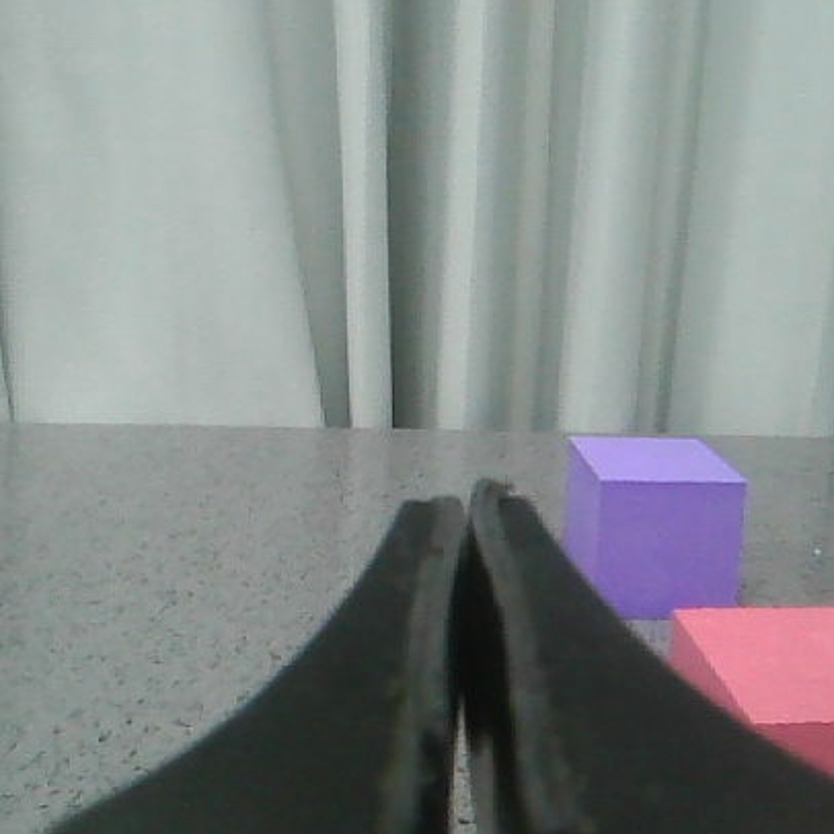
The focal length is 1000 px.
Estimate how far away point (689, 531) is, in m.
0.408
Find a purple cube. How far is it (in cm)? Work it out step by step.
Location: (654, 504)
Edge pixels: (653, 617), (657, 439)
Apparent size = √((657 - 653)² + (617 - 439)²) = 178 px
Actual size ≈ 7.8 cm
Depth = focal length × actual size / apparent size = 1000 × 7.8 / 178 = 43.8 cm
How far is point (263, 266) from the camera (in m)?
0.649
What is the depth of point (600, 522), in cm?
40.5
